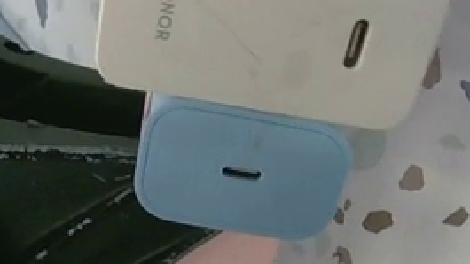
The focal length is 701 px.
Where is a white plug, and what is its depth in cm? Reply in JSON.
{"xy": [260, 0], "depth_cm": 11.3}
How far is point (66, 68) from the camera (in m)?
0.210
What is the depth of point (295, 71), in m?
0.119
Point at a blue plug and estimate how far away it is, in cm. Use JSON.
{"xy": [242, 160], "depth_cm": 13.7}
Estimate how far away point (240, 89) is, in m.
0.120
